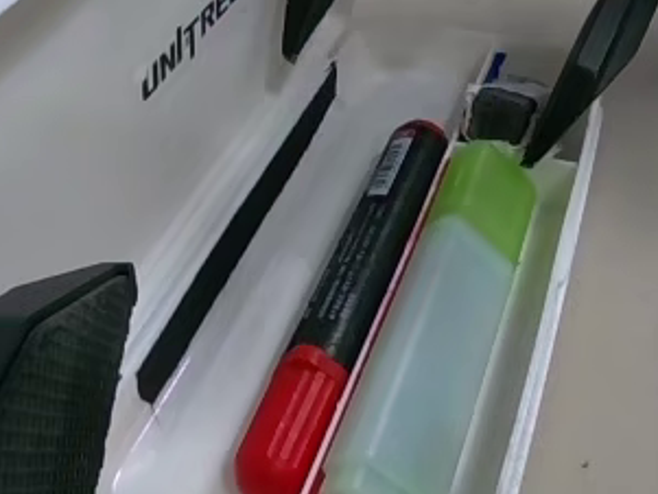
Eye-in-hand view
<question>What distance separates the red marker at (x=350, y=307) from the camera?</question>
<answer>7.9 inches</answer>
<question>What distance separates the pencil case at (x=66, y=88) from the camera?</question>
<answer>6.3 inches</answer>
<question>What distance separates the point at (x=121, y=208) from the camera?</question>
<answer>7.5 inches</answer>
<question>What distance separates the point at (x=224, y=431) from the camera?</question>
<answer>7.8 inches</answer>
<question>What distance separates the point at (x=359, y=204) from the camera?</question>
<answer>9.0 inches</answer>
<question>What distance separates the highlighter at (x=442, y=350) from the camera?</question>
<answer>7.6 inches</answer>
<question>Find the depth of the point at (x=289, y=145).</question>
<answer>10.2 inches</answer>
